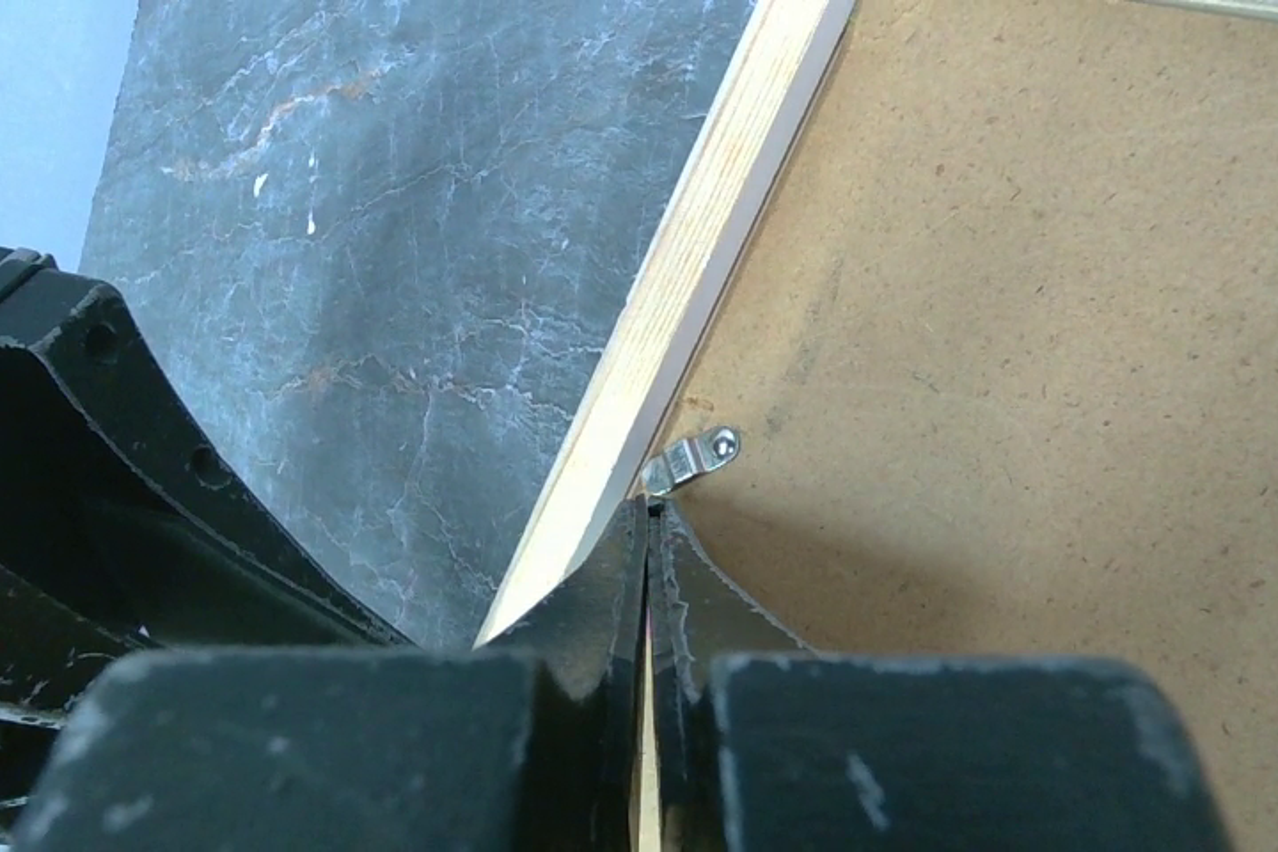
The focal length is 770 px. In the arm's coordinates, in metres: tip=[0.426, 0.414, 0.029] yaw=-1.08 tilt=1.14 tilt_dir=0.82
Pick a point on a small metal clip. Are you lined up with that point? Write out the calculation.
Small metal clip: at (700, 453)
Where the gripper would land if it went straight down: (666, 515)
Gap right in the picture ≈ 0.009 m
Gap up in the picture ≈ 0.012 m
Picture right, in the arm's axes = (cos(yaw), sin(yaw)) = (cos(-1.08), sin(-1.08)) = (0.471, -0.882)
Picture up, in the arm's axes = (-sin(yaw), cos(yaw)) = (0.882, 0.471)
Move = gap right × picture right + gap up × picture up = 0.009 × (0.471, -0.882) + 0.012 × (0.882, 0.471) = (0.015, -0.002) m
Goal = tip + move = (0.426, 0.414) + (0.015, -0.002) = (0.441, 0.412) m
Distance to move = √(0.015² + (-0.002)²) = 0.015 m
Lined up (within 0.02 m)? 0.015 < 0.02, so yes
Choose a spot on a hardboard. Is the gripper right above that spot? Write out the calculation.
Hardboard: at (1055, 362)
Where the gripper would land if it went straight down: (666, 515)
Gap right in the picture ≈ 0.073 m
Gap up in the picture ≈ 0.021 m
Picture right, in the arm's axes = (cos(yaw), sin(yaw)) = (cos(-1.08), sin(-1.08)) = (0.471, -0.882)
Picture up, in the arm's axes = (-sin(yaw), cos(yaw)) = (0.882, 0.471)
Move = gap right × picture right + gap up × picture up = 0.073 × (0.471, -0.882) + 0.021 × (0.882, 0.471) = (0.053, -0.054) m
Goal = tip + move = (0.426, 0.414) + (0.053, -0.054) = (0.479, 0.360) m
Distance to move = √(0.053² + (-0.054)²) = 0.076 m
Lined up (within 0.02 m)? 0.076 ≥ 0.02, so no
